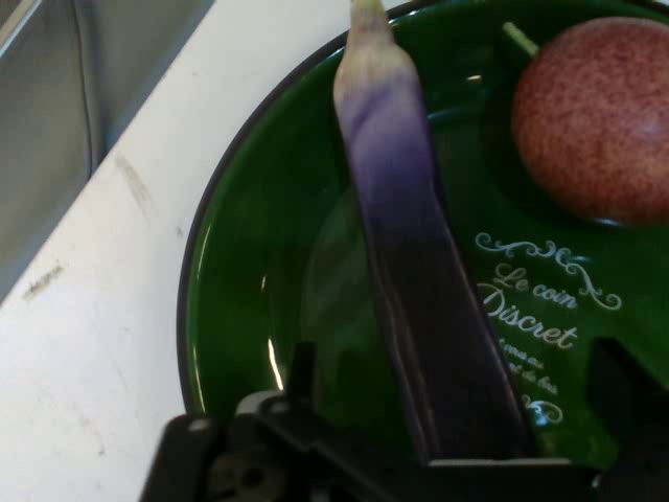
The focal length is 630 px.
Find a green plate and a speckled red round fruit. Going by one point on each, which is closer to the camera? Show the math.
Green plate: pixel (275, 272), depth ~ 24.0 cm
Speckled red round fruit: pixel (591, 101), depth ~ 18.1 cm
Comparison: 18.1 < 24.0
Answer: speckled red round fruit
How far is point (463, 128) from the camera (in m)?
0.240
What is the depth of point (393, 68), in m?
0.208
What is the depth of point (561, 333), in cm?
22.3
